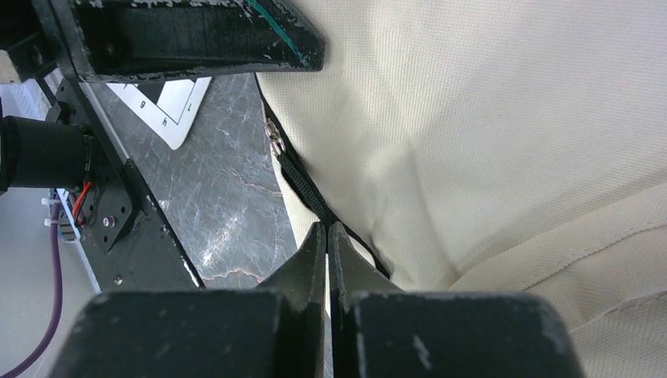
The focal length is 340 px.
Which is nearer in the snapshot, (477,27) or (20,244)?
(477,27)

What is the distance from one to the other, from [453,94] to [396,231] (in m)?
0.07

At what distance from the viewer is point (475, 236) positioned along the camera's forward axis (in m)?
0.15

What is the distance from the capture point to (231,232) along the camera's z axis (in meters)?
0.25

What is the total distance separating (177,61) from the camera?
124 mm

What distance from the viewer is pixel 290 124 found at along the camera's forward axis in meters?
0.16

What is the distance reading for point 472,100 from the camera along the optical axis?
0.15m

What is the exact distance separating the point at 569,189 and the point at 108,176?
1.159ft

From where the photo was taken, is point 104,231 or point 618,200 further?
point 104,231

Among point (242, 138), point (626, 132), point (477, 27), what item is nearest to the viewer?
point (626, 132)

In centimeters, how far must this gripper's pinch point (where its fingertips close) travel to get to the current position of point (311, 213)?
1.3

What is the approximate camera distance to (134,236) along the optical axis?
0.31 metres

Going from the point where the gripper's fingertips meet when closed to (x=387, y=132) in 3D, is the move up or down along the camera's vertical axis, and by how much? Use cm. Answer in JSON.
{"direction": "up", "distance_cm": 4.4}

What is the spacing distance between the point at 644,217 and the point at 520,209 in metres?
0.04

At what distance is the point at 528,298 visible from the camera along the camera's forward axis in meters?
0.04

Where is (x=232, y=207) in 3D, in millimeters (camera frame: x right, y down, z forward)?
(-72, 13, 247)

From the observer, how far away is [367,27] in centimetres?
15.2

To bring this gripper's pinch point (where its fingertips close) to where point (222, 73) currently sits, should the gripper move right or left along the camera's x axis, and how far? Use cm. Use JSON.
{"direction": "left", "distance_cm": 4.0}

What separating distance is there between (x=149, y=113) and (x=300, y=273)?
0.28 m

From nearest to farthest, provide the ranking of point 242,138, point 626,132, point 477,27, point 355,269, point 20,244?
point 355,269 < point 626,132 < point 477,27 < point 242,138 < point 20,244

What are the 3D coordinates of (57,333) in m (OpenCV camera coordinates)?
(-0.295, 0.154, 0.362)

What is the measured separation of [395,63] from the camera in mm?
154

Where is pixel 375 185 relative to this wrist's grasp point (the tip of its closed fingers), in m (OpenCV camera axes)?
(0.023, -0.019, 0.020)

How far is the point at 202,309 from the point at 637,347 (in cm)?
13.6

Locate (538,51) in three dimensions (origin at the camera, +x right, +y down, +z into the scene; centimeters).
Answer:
(8.4, -5.6, 13.7)

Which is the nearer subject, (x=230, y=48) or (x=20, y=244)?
(x=230, y=48)

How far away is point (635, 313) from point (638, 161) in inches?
2.08
